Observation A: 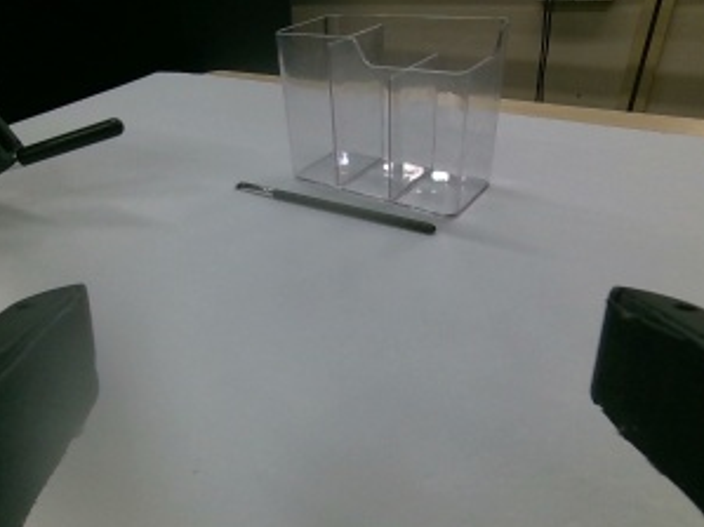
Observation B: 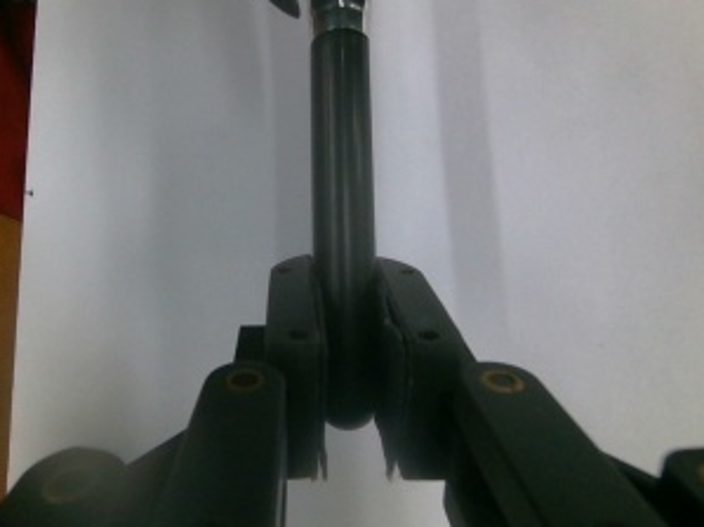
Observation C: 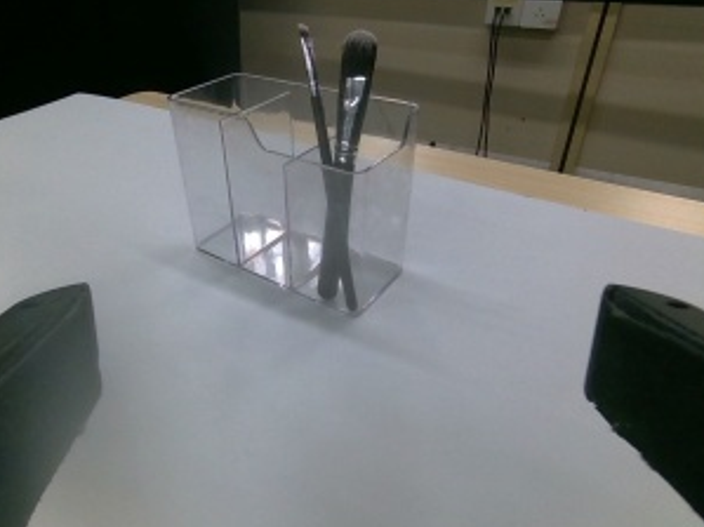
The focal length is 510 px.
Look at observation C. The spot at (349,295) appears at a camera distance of 272 millimeters.
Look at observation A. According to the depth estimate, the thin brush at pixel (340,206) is 326 millimeters from the camera.
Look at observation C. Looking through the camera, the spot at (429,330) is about 272 millimeters away.
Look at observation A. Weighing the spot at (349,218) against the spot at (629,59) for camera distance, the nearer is the spot at (349,218).
